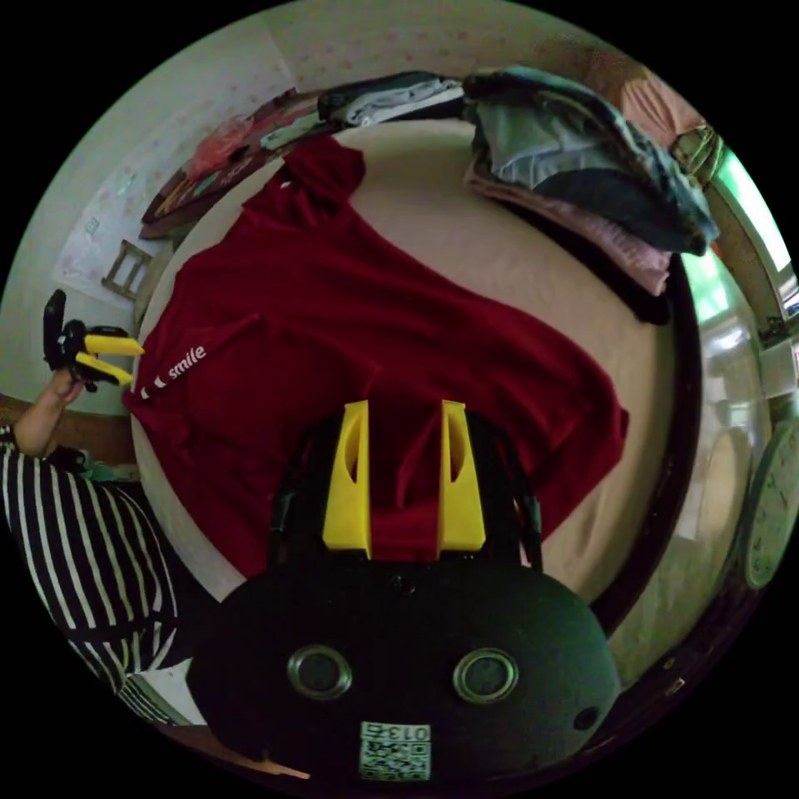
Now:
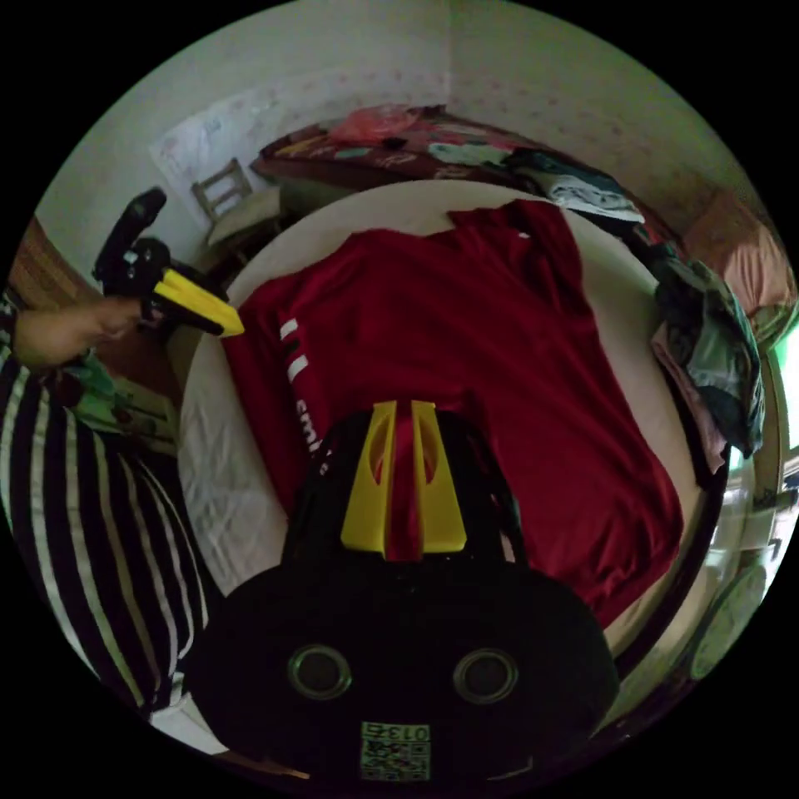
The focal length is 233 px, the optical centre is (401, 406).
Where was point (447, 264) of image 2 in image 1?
[228, 255]
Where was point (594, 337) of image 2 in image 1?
[356, 224]
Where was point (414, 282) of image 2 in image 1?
[209, 286]
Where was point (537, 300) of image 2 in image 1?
[295, 232]
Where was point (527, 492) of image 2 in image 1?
[295, 409]
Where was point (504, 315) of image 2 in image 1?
[264, 266]
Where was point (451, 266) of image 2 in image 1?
[231, 255]
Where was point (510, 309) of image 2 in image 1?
[269, 258]
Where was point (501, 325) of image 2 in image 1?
[260, 278]
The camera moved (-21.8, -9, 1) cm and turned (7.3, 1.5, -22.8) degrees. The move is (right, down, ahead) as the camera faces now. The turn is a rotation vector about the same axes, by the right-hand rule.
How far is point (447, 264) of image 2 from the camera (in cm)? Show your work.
Same point in image 1: (228, 255)
Lens distortion: too large to triangulate
Depth ≈ 25.8 cm
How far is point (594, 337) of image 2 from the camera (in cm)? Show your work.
Same point in image 1: (356, 224)
Lens distortion: too large to triangulate
Depth ≈ 22.2 cm
